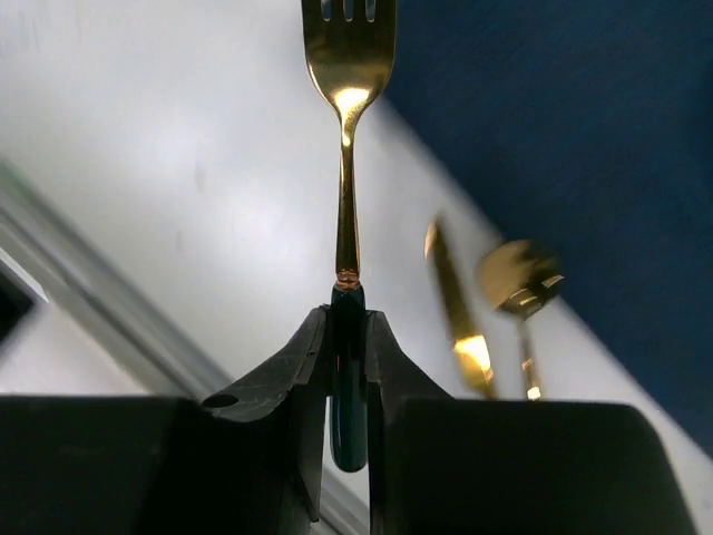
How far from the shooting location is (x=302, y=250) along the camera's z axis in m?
0.24

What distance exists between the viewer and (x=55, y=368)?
0.922 feet

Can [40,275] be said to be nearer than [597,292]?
No

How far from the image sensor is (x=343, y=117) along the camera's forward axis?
124 mm

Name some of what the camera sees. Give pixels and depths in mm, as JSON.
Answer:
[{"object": "gold fork", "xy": [348, 212], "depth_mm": 132}, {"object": "knife", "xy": [455, 295], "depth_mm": 239}]

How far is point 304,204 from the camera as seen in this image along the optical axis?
0.773ft

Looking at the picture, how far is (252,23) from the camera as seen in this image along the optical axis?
0.21 meters

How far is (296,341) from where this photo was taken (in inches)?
4.44

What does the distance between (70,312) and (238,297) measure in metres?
0.11

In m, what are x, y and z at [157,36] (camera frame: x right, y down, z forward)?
(-0.106, -0.116, 0.220)

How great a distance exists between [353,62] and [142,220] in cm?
18.5

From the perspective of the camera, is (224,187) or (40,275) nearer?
(224,187)

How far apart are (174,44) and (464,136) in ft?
0.51

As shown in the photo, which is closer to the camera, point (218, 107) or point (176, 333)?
point (218, 107)

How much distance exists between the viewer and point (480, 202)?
0.725ft

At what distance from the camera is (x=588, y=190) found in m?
0.21

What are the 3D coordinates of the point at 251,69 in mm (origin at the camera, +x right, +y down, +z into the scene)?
(-58, -98, 219)

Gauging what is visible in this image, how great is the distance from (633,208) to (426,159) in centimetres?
10.4
